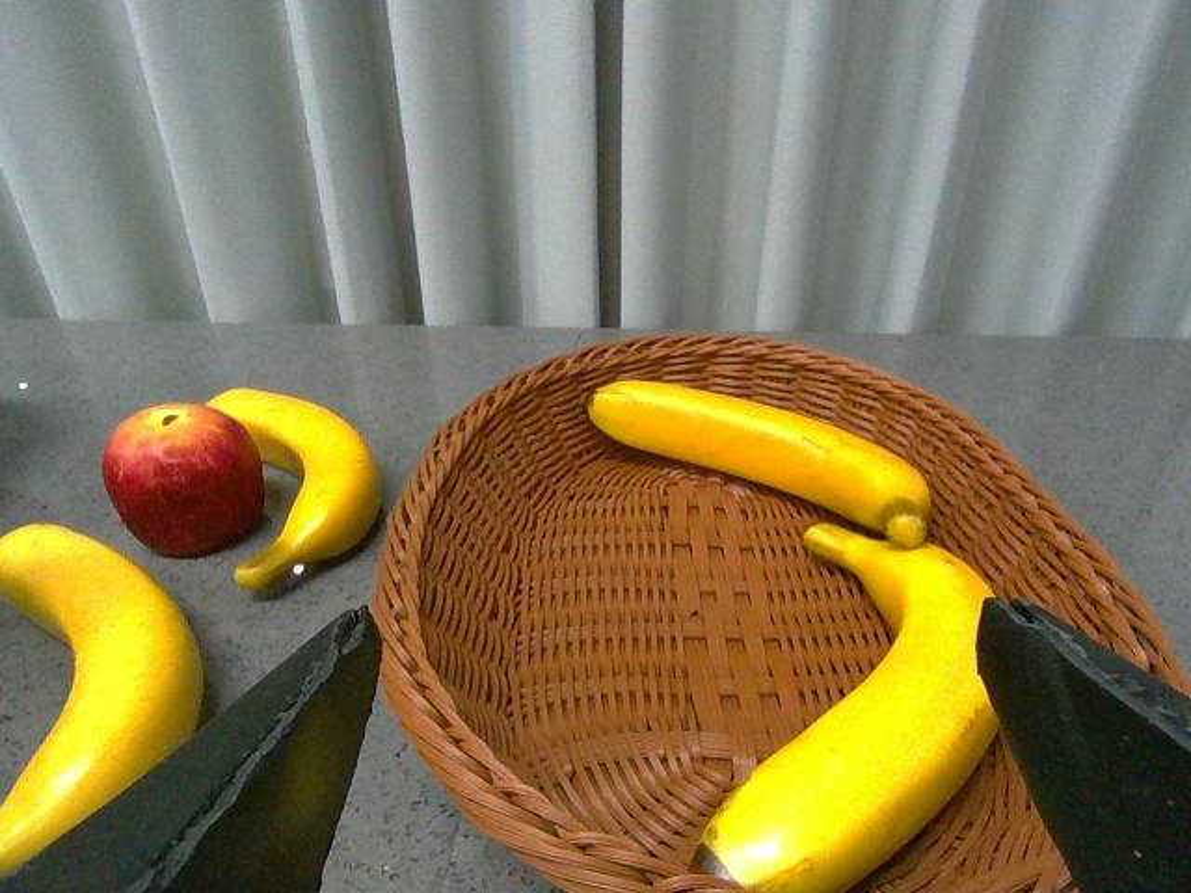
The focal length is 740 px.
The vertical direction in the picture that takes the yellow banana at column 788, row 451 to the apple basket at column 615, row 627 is down.
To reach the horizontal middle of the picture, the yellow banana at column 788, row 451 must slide left.
